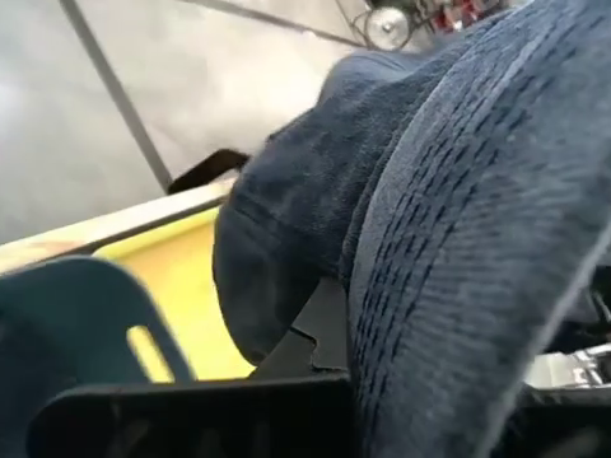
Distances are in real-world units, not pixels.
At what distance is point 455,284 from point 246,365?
479 mm

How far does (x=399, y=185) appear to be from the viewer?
83 millimetres

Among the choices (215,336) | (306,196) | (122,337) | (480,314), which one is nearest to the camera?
(480,314)

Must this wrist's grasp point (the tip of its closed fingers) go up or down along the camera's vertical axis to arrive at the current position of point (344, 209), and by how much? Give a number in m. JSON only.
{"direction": "up", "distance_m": 0.026}

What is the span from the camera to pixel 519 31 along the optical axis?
0.069m

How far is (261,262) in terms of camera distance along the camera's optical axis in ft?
0.453

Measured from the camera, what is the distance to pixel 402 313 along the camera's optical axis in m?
0.068

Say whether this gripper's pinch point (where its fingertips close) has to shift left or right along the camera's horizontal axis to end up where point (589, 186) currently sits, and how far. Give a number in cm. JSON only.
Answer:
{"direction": "right", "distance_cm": 1.8}

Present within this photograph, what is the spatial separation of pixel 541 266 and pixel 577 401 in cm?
2.0

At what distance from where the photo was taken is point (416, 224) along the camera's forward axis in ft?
0.238

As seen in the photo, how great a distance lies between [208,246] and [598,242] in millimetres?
514

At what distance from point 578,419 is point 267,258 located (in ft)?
0.354

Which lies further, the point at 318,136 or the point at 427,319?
the point at 318,136

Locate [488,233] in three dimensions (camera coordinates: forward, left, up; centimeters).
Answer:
(5.9, -2.7, -0.1)

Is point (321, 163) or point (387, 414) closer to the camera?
point (387, 414)

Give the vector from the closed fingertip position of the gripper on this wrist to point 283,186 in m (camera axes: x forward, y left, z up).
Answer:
(0.030, 0.025, 0.034)

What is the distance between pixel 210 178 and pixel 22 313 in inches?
15.46

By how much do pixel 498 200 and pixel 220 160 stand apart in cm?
59.7

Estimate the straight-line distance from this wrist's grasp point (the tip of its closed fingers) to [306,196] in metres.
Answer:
0.041

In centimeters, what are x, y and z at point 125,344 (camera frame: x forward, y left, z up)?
(33.1, 14.1, -9.1)

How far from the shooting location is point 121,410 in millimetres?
36

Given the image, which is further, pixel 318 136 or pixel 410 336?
pixel 318 136

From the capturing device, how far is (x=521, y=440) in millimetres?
37

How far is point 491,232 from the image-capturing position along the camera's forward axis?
5.9cm

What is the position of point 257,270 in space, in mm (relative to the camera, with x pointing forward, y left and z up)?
(139, 16, -14)

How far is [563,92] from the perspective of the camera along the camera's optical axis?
5.6cm

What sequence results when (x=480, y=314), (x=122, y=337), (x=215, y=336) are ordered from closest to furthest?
1. (x=480, y=314)
2. (x=122, y=337)
3. (x=215, y=336)
